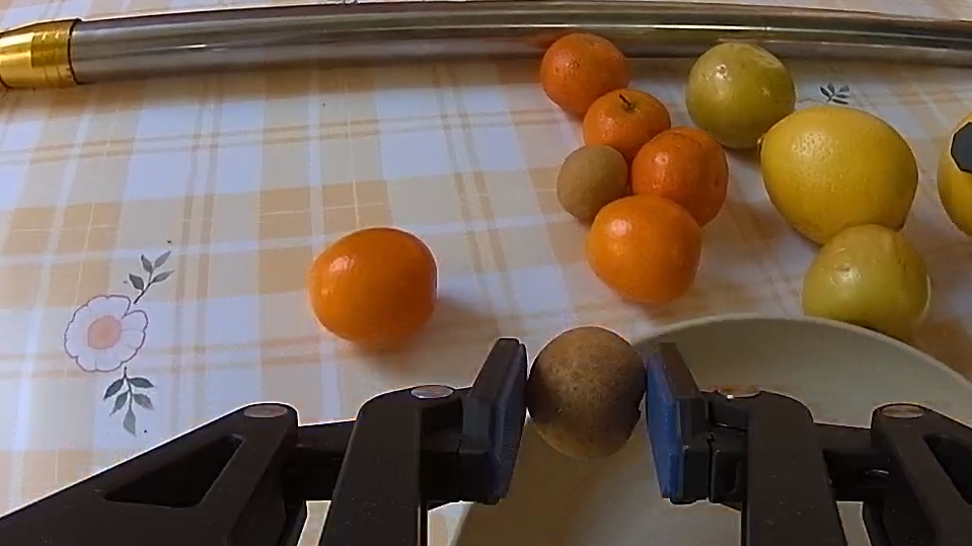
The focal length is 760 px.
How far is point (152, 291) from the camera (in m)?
0.226
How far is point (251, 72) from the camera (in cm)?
31.3
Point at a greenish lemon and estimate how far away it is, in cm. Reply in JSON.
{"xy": [740, 95], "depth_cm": 30.8}
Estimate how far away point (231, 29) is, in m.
0.299
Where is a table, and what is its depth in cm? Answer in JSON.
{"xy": [87, 183], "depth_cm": 25.1}
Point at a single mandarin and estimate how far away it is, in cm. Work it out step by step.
Pixel: (372, 285)
Edge pixels: (307, 289), (437, 289)
Span in the image = 437 - 307 = 130 px
Physical span ≈ 3.9 cm
Depth = focal length × physical span / span in the image = 760 × 3.9 / 130 = 22.8 cm
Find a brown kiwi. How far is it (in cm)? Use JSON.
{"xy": [584, 391], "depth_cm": 12.9}
